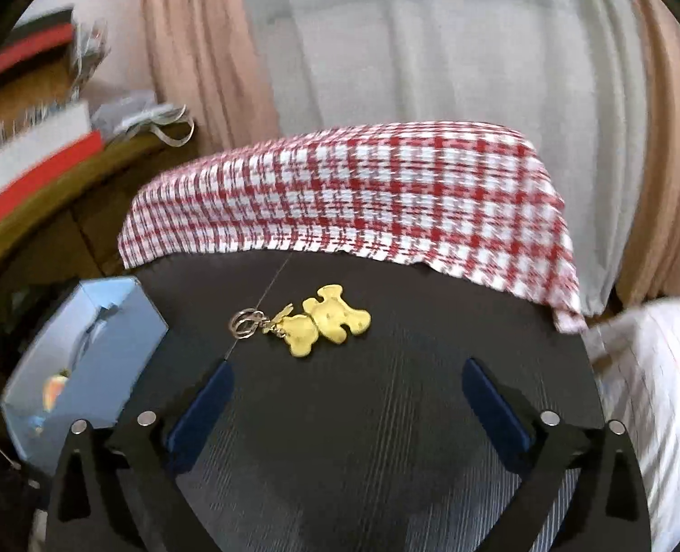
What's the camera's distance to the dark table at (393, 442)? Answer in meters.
0.144
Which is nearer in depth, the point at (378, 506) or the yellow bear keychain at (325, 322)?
point at (378, 506)
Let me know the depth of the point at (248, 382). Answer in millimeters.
195
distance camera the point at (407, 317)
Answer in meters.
0.221
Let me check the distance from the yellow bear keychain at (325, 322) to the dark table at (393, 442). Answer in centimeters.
10.6
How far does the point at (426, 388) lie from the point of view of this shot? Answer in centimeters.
16.9
